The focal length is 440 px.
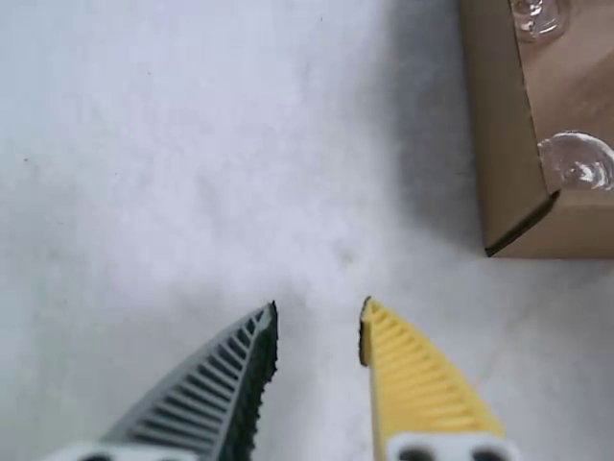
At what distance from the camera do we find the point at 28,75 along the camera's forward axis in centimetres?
21.1

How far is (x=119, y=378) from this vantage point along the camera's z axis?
17.4cm

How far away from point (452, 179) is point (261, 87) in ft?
0.313

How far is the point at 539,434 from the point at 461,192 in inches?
3.78

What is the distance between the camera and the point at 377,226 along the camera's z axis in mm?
184

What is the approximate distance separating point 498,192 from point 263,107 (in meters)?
0.107

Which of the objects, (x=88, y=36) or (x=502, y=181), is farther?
(x=88, y=36)

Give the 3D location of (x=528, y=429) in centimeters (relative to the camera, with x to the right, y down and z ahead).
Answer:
(8.5, 7.5, 16.1)

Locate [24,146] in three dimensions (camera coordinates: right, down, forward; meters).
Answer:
(-0.126, -0.037, 0.202)

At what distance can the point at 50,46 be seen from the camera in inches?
8.41

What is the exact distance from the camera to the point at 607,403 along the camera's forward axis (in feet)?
0.530

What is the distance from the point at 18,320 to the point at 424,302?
0.167 metres

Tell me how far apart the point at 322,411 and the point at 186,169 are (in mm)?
116

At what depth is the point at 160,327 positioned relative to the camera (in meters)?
0.179

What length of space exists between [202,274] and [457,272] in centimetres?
10.4

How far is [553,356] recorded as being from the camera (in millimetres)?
167

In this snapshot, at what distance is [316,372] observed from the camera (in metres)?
0.170

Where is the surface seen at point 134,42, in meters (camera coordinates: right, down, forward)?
(-0.079, -0.089, 0.212)

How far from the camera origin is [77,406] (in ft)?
0.563
